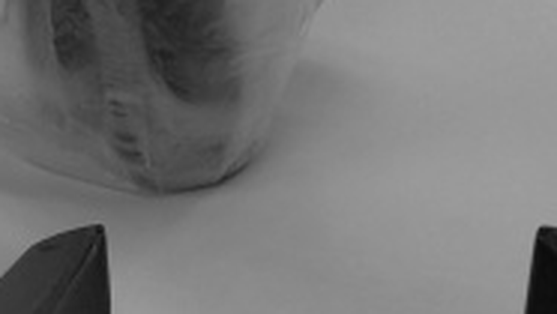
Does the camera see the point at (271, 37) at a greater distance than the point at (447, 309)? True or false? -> true
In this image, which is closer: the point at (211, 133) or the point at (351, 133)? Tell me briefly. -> The point at (211, 133) is closer to the camera.
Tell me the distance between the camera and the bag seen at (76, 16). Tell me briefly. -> The camera is 8.7 in from the bag seen at (76, 16).
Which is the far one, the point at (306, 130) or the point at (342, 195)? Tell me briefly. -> The point at (306, 130) is the more distant one.
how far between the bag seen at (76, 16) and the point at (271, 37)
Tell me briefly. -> About 2.6 in, straight-line.
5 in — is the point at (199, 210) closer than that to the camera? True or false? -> false
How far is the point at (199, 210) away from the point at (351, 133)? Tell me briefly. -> They're about 3.1 in apart.
